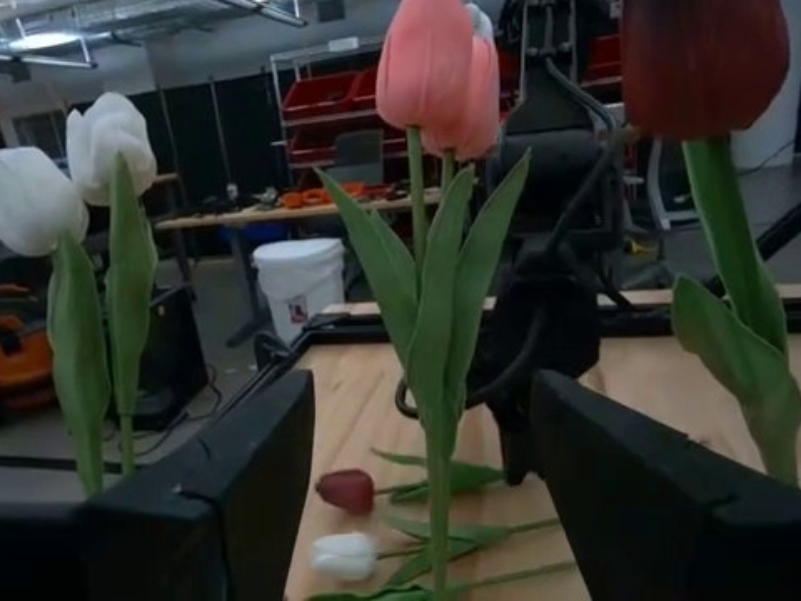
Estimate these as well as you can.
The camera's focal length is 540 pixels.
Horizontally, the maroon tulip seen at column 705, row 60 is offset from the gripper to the right.
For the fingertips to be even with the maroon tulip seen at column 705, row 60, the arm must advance 20 millimeters.
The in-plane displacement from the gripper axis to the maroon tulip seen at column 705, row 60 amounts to 54 millimeters to the right and 65 millimeters up.
